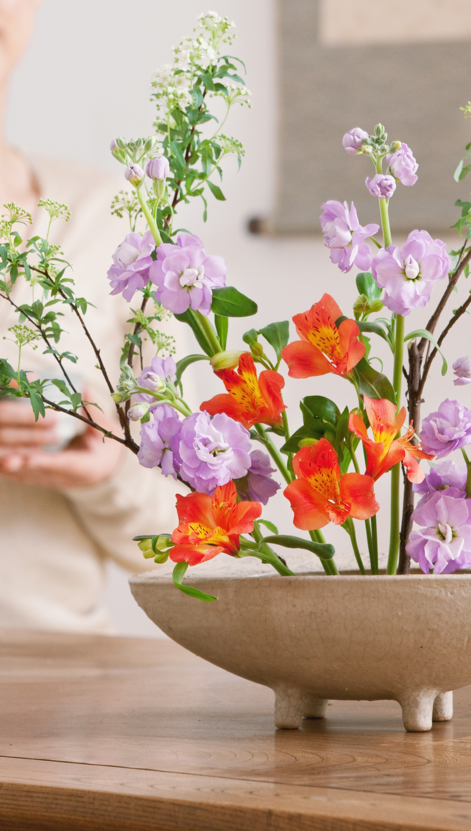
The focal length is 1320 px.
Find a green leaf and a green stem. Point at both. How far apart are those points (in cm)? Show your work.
Green leaf: at (303, 543), depth ≈ 80.9 cm
Green stem: at (396, 466), depth ≈ 84.2 cm
Gap in the image plane ≈ 7.7 cm
Depth gap = 84.2 − 80.9 = 3.3 cm
Distance = √(gap in the image plane² + depth gap²) = √(7.7² + 3.3²) = 8.4 cm
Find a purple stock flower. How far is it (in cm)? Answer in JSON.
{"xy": [410, 271], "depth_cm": 80.1}
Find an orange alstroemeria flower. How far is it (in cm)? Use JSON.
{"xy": [327, 489], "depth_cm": 81.0}
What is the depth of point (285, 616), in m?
0.826
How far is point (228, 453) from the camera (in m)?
0.809
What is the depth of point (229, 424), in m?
0.817
